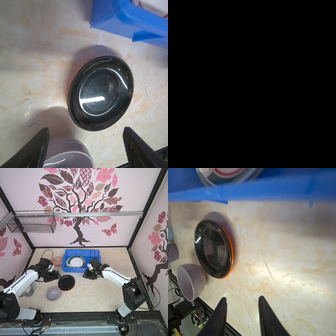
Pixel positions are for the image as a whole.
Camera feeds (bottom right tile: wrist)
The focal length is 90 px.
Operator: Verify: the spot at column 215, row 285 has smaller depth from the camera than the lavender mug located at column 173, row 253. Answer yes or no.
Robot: yes
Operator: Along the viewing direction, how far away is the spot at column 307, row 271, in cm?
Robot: Estimated at 16.0 cm.
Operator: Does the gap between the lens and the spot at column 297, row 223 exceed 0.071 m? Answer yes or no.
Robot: yes
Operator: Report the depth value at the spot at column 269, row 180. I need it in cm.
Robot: Roughly 6.7 cm from the viewpoint.
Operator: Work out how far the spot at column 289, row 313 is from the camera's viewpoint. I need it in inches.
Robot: 7.6 in, roughly.
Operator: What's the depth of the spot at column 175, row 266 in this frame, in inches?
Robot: Roughly 18.9 in from the viewpoint.
